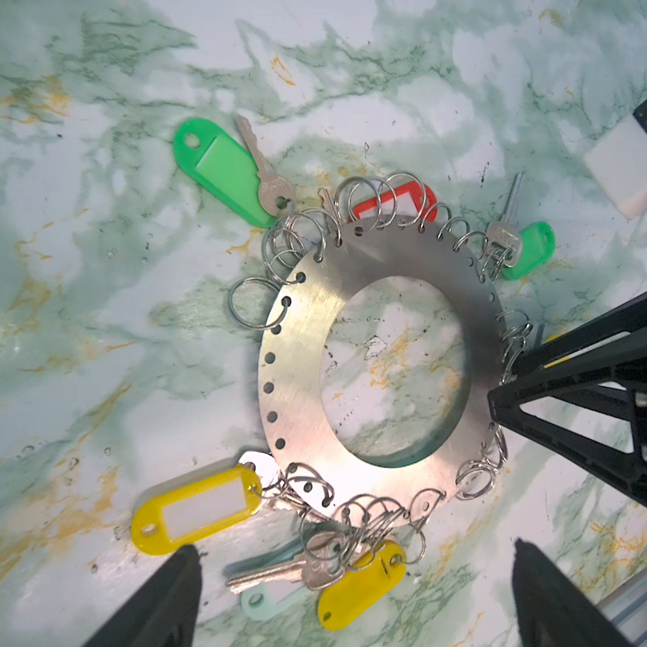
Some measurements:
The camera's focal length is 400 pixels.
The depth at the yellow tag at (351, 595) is 7.4 inches.
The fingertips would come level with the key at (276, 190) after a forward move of 4.5 inches.
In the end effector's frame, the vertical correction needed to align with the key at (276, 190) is 2.5 inches up.
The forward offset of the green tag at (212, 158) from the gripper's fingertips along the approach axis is 4.2 inches.
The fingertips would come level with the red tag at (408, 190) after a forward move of 5.7 inches.
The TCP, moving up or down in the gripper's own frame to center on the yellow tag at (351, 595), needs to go 3.9 inches down.
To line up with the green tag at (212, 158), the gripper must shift left.
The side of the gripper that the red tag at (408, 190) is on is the right.
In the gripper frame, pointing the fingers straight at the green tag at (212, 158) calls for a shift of 2.1 inches to the left and 3.0 inches up.
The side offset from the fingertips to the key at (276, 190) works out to 1.2 inches to the left.
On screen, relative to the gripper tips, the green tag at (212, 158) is higher.
